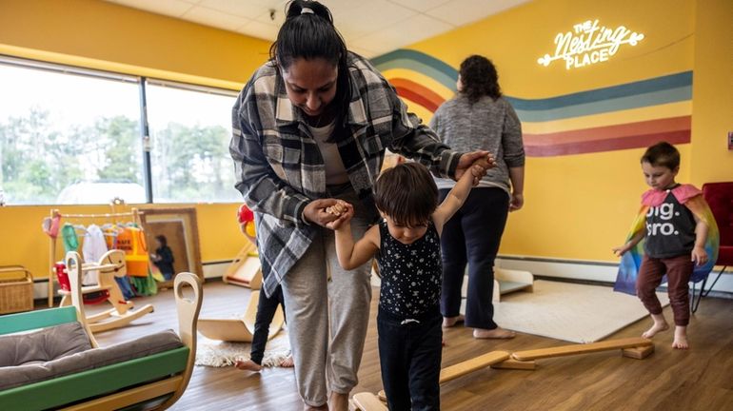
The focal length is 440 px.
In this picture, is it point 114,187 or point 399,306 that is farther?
point 114,187

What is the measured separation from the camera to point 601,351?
1979 mm

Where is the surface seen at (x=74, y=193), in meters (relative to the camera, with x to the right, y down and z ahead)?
(-2.60, -0.11, 3.88)

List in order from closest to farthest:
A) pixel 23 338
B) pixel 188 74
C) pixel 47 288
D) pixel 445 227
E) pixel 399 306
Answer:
1. pixel 399 306
2. pixel 23 338
3. pixel 445 227
4. pixel 47 288
5. pixel 188 74

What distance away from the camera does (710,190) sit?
117 inches

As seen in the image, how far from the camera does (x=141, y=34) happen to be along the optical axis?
13.0 feet

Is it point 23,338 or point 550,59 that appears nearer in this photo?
point 23,338

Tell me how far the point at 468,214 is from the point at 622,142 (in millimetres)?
2007

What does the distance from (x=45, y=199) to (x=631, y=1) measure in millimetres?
5084

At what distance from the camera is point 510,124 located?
2277 mm

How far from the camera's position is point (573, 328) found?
7.76 feet

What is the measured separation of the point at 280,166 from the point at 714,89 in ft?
10.9

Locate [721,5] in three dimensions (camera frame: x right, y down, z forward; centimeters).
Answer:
(244, -138, 300)

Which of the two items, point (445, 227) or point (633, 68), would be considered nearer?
point (445, 227)

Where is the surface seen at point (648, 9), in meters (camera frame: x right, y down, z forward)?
(2.16, -1.50, 3.34)

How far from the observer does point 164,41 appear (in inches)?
162

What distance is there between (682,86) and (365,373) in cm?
312

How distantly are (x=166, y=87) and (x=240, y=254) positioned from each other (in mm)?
1856

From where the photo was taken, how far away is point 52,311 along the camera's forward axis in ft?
5.95

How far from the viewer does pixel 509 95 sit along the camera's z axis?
4164 mm

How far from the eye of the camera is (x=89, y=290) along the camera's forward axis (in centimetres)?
267

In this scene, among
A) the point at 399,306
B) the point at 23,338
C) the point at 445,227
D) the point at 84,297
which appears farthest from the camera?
the point at 84,297

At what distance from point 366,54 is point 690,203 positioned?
162 inches
